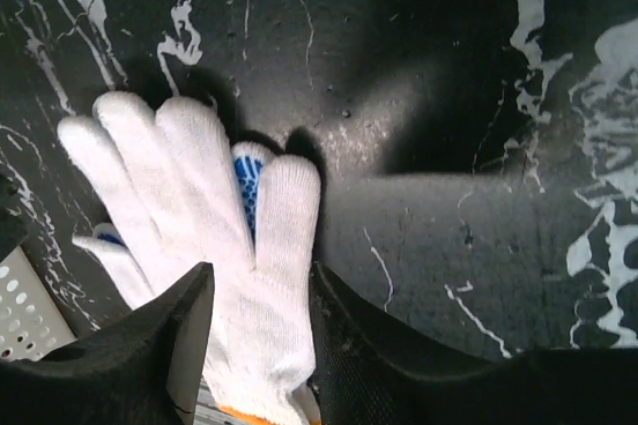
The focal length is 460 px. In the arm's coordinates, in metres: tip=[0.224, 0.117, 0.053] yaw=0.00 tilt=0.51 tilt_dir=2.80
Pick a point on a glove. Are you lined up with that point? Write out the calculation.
Glove: pixel (161, 172)
Going straight down, the gripper lands at: (305, 212)
Offset right in the image ≈ -0.065 m
Offset up in the image ≈ 0.000 m
Image right, in the arm's axes = (cos(yaw), sin(yaw)) = (cos(0.00), sin(0.00)) = (1.000, 0.000)
Image up, in the arm's axes = (-sin(yaw), cos(yaw)) = (0.000, 1.000)
Move = offset right × image right + offset up × image up = -0.065 × (1.000, 0.000) + 0.000 × (0.000, 1.000) = (-0.065, 0.000) m
Goal = tip + move = (0.224, 0.117) + (-0.065, 0.000) = (0.159, 0.117) m
Length of the move = √((-0.065)² + 0.000²) = 0.065 m
Lined up (within 0.02 m)? 0.065 ≥ 0.02, so no
